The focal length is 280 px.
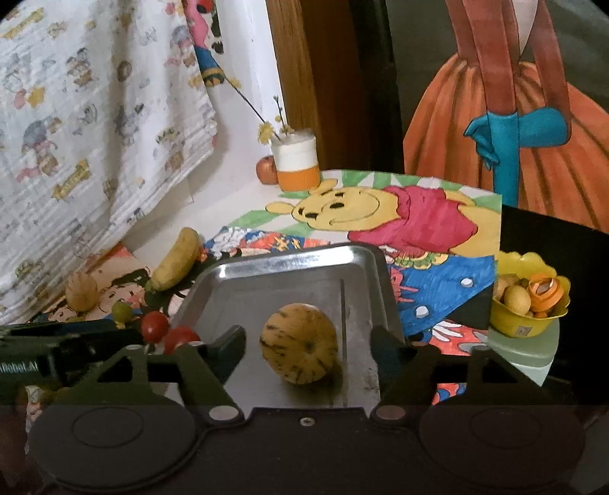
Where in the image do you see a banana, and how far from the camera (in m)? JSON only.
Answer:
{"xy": [177, 259], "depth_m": 0.318}

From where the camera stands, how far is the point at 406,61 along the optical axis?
0.503 metres

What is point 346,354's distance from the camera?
200mm

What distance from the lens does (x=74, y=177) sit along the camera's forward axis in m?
0.286

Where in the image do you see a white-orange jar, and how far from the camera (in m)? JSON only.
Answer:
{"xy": [297, 160], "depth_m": 0.469}

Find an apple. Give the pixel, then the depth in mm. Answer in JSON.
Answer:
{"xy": [267, 170], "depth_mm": 546}

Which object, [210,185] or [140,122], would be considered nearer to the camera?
[140,122]

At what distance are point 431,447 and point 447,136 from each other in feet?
2.229

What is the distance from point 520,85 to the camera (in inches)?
14.70

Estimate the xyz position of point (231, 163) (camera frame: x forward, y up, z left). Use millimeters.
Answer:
(543, 200, 155)

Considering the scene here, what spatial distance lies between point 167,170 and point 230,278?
0.783 feet

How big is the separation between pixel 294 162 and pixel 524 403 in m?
0.478

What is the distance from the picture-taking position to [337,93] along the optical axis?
53.6cm

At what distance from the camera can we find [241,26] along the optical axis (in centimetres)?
43.9

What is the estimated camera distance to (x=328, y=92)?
0.510m

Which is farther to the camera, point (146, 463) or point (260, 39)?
point (260, 39)

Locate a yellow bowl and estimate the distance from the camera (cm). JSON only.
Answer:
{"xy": [529, 297], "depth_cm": 40.9}

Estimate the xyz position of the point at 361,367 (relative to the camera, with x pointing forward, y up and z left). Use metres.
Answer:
(0.187, -0.073, -0.037)

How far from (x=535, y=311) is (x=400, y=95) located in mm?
555

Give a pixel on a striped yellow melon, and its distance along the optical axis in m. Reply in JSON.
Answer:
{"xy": [299, 343], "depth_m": 0.145}

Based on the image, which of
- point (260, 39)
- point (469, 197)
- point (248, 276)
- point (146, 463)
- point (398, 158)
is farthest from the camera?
point (398, 158)

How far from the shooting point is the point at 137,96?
0.335m
